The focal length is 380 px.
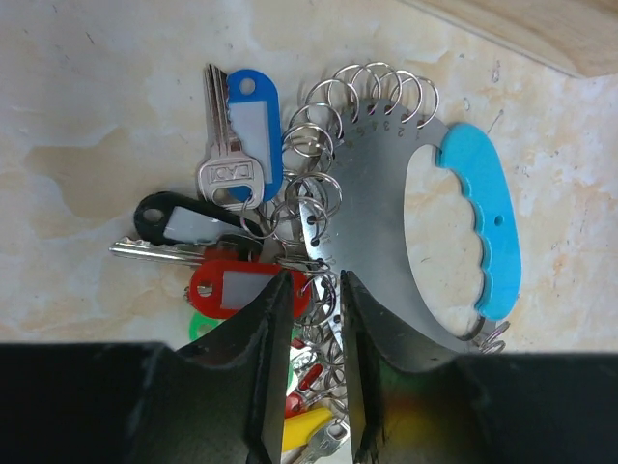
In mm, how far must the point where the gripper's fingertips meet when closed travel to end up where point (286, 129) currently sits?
62

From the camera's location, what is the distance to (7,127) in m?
0.115

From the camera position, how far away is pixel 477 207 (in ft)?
0.651

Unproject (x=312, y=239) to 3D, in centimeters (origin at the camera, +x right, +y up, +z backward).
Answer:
(-0.1, -0.3, -16.1)

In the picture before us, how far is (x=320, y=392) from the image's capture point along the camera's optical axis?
17.8 cm

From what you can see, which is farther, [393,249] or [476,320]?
[476,320]

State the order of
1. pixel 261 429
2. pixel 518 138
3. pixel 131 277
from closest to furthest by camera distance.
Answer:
1. pixel 261 429
2. pixel 131 277
3. pixel 518 138

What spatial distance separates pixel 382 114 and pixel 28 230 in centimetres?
14.1

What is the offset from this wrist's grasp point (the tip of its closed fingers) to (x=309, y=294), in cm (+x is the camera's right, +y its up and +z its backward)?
(-0.3, -0.7, -1.1)

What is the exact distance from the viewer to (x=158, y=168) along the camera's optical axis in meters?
0.135

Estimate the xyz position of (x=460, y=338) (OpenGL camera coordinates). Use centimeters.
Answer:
(8.2, -6.0, -21.1)

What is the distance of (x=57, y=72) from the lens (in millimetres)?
118

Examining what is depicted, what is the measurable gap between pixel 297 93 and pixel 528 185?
0.149m

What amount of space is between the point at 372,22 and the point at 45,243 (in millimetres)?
151

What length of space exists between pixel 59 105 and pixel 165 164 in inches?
1.43

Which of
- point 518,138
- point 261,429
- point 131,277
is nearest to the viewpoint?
point 261,429

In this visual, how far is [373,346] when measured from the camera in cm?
7.7

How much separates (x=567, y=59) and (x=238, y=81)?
17.2cm

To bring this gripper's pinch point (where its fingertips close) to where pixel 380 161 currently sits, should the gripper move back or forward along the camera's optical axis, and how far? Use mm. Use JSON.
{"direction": "forward", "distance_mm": 20}

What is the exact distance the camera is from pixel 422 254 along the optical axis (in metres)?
0.192

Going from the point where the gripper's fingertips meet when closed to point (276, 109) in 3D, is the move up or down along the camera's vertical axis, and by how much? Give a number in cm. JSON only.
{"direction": "up", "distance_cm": 6.4}

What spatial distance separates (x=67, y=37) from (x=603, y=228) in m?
0.313

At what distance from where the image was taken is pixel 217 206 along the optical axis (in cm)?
14.2

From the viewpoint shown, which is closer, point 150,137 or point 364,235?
point 150,137

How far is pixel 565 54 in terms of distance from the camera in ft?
0.617

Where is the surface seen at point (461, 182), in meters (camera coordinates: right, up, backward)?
(0.076, 0.026, -0.194)

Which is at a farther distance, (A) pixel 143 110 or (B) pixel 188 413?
(A) pixel 143 110
